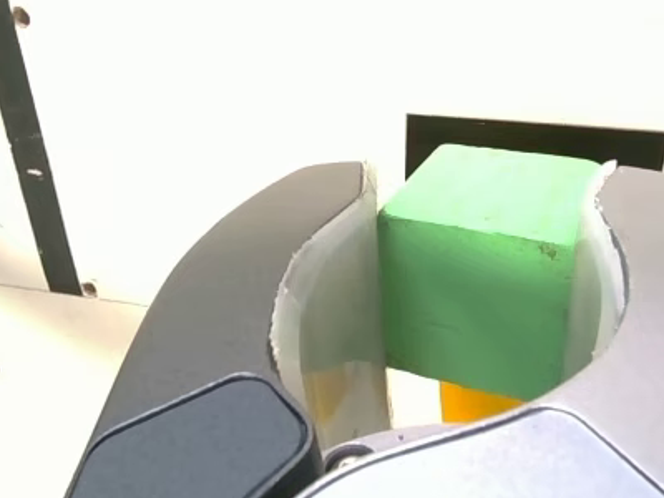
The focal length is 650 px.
Question: Taking 4 cm as the threshold, is the spot at pixel column 271, row 405 beyond it from the camera? (Y/N)
Answer: Y

Question: Can you tell how far the spot at pixel column 442, row 43 is from the camera? A rough figure will do.
Answer: 23 cm

Question: Depth-wise, which is further back, the spot at pixel column 643, row 150 or the spot at pixel column 190, row 234?
Answer: the spot at pixel column 190, row 234

Question: i need the depth for the spot at pixel column 168, row 95
A rough figure will do.
Answer: 28 cm

Question: Between the spot at pixel column 442, row 43 and the spot at pixel column 188, row 117, how far is it? A rough figure will do.
Answer: 11 cm

